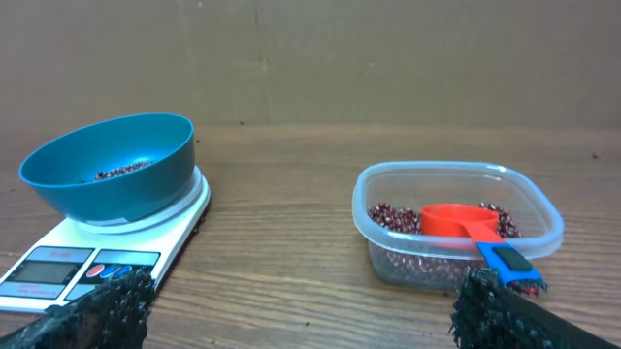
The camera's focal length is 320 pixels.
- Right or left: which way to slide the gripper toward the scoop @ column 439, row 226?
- right
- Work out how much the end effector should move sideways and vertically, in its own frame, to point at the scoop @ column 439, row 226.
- right: 10.9 cm, then down: 8.0 cm
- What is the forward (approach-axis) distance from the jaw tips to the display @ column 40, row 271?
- 16.0 cm
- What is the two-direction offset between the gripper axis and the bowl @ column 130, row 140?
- left: 23.5 cm, then down: 6.0 cm
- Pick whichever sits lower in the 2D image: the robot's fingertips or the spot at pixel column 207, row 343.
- the spot at pixel column 207, row 343
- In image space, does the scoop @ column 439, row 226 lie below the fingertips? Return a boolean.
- false
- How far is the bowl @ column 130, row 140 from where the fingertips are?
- 40.0 cm
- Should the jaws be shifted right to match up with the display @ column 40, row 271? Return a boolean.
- false
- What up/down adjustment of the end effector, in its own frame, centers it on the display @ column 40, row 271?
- down: 14.1 cm
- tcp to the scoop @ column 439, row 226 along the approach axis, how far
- 15.1 cm
